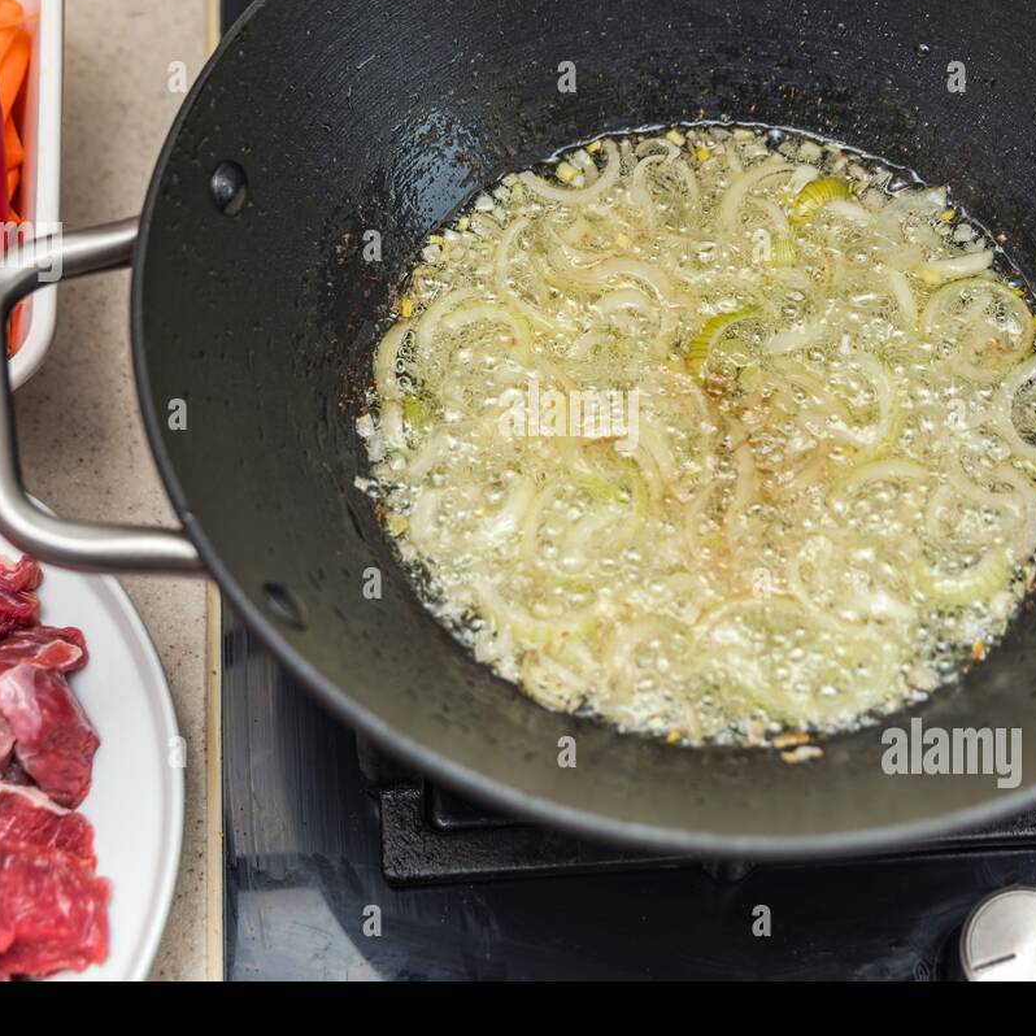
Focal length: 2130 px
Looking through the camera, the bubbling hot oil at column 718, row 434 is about 637 mm away.
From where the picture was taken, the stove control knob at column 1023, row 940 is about 585 mm away.
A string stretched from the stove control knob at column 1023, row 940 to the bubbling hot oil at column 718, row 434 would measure 170 mm.
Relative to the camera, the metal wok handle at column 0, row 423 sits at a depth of 539 mm.
